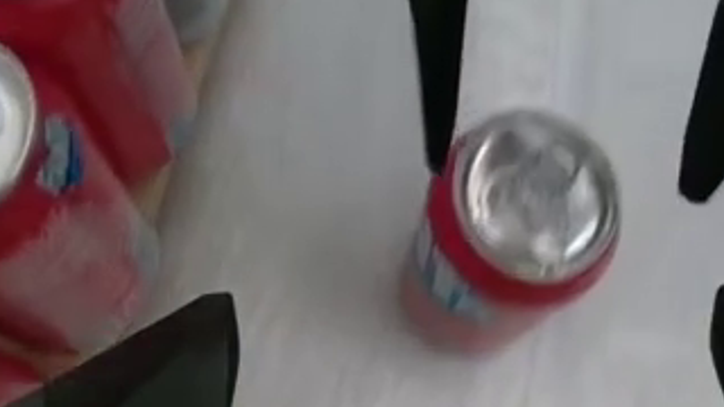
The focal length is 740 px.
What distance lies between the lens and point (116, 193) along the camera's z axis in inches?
8.99

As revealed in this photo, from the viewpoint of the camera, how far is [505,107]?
37.6 cm

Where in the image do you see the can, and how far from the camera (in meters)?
[514, 236], 0.224 meters

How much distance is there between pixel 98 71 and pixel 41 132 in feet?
0.139

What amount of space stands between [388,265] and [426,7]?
0.185 metres

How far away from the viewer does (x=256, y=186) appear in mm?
355

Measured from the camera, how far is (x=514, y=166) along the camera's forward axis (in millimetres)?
231

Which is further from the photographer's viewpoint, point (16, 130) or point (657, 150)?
point (657, 150)

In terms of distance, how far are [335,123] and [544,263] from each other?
0.172 m

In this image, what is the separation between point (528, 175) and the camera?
23.0cm

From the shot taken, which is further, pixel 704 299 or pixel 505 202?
pixel 704 299

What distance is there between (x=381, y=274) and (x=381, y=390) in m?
0.052

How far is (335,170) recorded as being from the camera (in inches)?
14.15

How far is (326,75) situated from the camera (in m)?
0.378

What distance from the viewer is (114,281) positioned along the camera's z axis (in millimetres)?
243

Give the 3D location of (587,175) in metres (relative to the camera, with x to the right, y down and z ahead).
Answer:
(0.071, -0.009, 0.230)

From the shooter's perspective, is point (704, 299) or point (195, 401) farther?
point (704, 299)

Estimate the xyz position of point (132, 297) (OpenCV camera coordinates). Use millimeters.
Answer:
(-81, 33, 265)
